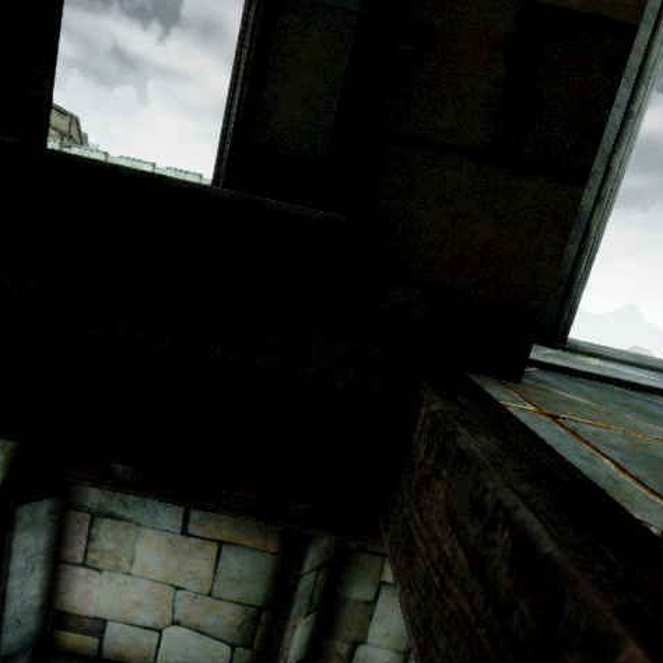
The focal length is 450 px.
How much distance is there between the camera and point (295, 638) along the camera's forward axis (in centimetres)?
355

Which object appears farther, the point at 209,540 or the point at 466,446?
the point at 209,540

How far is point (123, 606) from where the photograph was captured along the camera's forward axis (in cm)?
335

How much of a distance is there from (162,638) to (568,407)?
3601mm

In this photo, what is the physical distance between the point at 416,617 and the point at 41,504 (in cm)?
292

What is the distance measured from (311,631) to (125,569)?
158 centimetres

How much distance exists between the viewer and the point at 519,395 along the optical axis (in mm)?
1348

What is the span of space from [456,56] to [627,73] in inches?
72.0

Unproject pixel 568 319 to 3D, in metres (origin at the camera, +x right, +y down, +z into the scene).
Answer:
(1.44, -0.07, 2.85)

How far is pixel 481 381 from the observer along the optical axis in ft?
4.62

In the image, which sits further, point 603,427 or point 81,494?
point 81,494

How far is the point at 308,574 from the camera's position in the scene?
339 cm

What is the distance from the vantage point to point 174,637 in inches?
135

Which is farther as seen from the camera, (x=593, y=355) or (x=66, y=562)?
(x=66, y=562)

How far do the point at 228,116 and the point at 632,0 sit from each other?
1192 millimetres

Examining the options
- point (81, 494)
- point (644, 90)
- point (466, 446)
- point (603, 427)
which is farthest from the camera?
point (81, 494)

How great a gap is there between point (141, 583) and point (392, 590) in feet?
6.49

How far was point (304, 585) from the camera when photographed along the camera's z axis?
340 centimetres

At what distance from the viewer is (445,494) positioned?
1050mm

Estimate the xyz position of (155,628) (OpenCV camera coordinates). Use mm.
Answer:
(-1366, 2292, 3404)

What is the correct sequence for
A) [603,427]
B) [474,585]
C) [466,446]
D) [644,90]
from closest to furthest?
[474,585] → [466,446] → [603,427] → [644,90]

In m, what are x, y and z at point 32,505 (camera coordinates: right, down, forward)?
(-2.02, 1.17, 2.90)

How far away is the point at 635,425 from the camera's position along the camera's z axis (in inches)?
52.2
